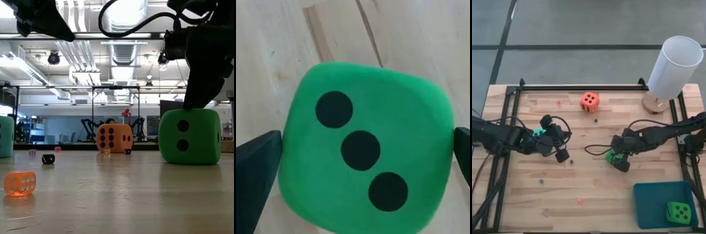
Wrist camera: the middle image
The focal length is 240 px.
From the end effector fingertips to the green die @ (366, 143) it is 6 mm.
